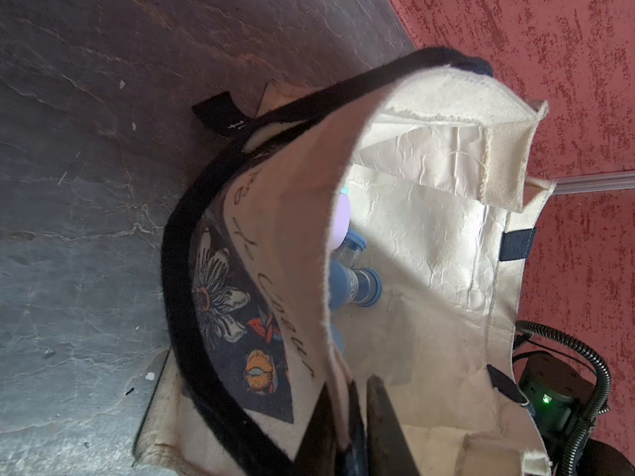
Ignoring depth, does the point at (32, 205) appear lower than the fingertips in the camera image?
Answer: No.
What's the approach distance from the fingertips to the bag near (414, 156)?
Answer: Around 6.2 inches.
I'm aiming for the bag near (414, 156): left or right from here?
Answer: Right.
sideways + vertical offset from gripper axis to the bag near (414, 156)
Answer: 1.8 inches right and 1.2 inches up.
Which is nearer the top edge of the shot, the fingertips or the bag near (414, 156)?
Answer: The bag near (414, 156).
